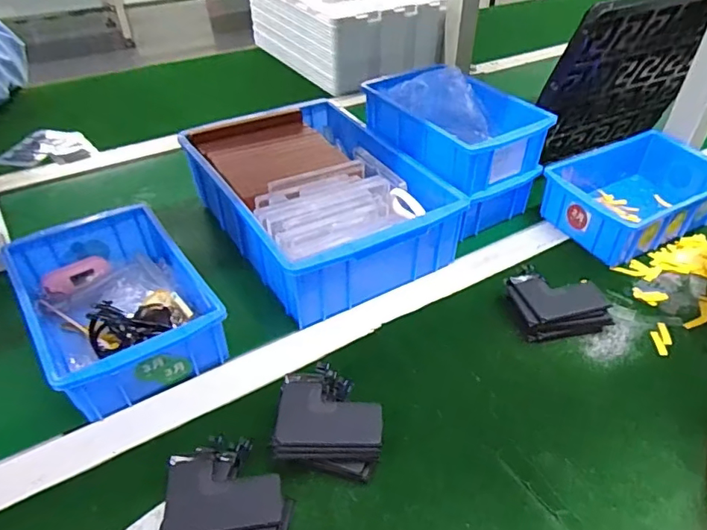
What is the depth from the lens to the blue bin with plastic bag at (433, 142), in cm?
59.3
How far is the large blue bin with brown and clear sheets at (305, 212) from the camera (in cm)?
57.2
